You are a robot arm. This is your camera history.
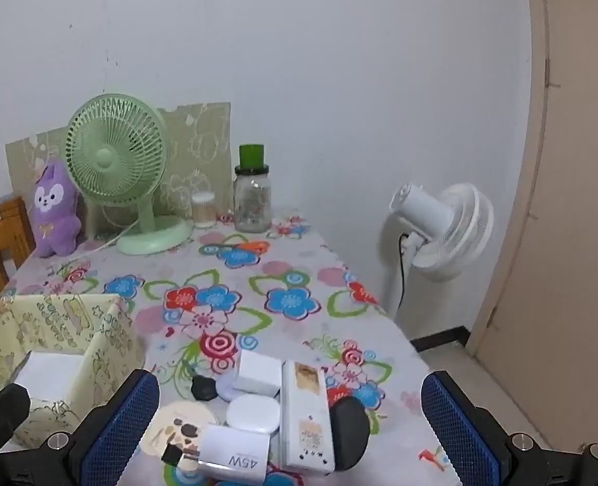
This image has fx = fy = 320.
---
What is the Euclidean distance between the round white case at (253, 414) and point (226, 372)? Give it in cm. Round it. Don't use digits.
seven centimetres
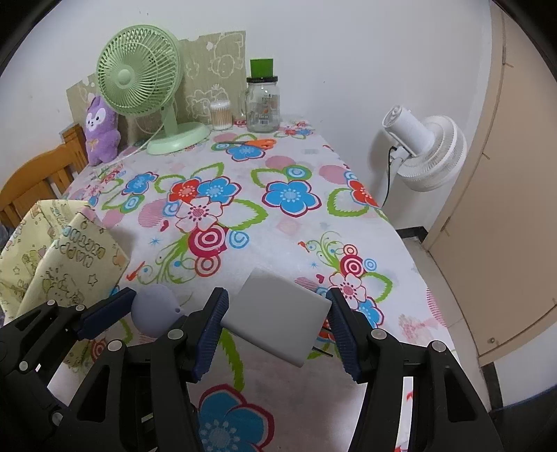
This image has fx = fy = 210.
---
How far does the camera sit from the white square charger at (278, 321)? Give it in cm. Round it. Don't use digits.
ten centimetres
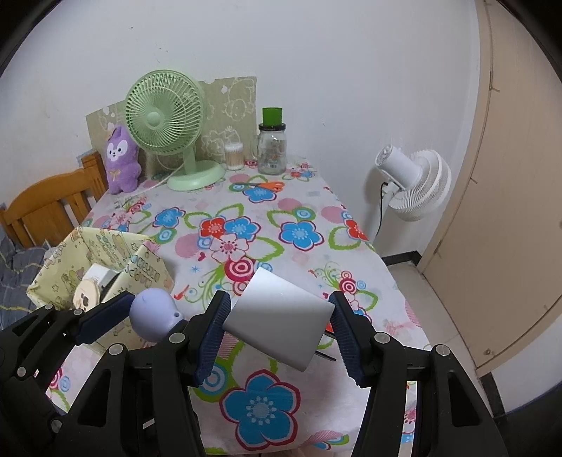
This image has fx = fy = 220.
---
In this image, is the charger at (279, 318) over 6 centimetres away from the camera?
yep
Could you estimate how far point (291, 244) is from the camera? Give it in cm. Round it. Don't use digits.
thirty-seven centimetres
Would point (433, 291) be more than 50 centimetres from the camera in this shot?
yep
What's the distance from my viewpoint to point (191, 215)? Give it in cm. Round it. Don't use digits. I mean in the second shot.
twenty-seven centimetres
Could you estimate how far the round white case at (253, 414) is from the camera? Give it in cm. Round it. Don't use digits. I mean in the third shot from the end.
twenty-six centimetres
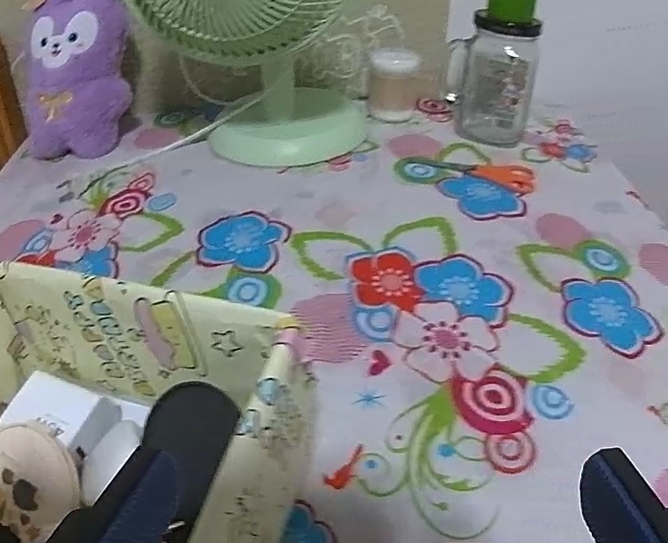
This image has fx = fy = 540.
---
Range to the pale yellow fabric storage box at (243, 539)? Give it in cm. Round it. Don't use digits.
seventeen centimetres
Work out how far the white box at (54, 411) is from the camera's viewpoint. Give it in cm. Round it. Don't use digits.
twenty-six centimetres
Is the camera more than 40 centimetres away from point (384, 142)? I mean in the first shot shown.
yep
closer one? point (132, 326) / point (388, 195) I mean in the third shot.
point (132, 326)
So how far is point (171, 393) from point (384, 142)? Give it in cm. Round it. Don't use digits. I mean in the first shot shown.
eighty centimetres
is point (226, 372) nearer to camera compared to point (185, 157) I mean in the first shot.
yep
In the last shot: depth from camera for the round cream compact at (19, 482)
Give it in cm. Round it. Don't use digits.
twenty-two centimetres
